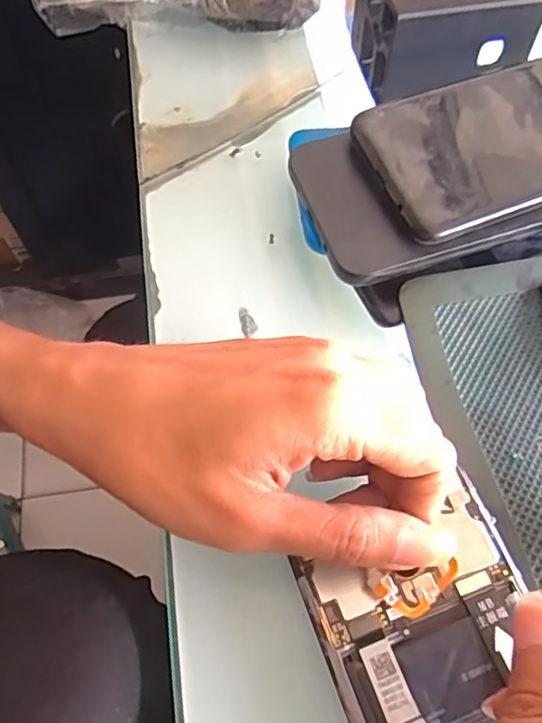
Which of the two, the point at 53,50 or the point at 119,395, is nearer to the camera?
the point at 119,395

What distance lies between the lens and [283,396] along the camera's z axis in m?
0.173

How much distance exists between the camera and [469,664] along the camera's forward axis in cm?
19.0

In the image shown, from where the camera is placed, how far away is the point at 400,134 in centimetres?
26.1

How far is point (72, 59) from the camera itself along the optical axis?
1012mm

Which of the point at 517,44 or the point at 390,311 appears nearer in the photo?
the point at 390,311

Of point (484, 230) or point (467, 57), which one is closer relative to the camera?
point (484, 230)

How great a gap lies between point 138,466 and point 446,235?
0.513 feet

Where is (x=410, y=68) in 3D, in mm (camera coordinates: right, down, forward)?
(72, -150, 308)

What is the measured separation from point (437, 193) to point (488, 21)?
0.362ft

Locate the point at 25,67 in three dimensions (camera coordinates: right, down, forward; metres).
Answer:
(-0.398, -0.477, 1.003)

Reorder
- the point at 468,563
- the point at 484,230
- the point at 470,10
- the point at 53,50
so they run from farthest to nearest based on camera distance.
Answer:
the point at 53,50 > the point at 470,10 > the point at 484,230 > the point at 468,563

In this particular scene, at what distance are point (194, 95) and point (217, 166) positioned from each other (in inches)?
2.01

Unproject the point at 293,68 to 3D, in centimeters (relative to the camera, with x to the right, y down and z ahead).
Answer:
(1.3, -16.5, 34.3)

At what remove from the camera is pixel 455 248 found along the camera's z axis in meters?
0.251

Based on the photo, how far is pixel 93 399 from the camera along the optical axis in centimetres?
18.3

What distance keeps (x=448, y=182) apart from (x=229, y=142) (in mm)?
124

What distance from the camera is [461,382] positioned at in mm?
248

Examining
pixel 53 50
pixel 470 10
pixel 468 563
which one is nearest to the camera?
pixel 468 563

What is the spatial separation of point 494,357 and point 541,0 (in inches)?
6.98

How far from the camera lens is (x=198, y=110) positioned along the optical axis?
33.1 cm

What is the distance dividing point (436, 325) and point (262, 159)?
0.131 metres

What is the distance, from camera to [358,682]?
191 millimetres
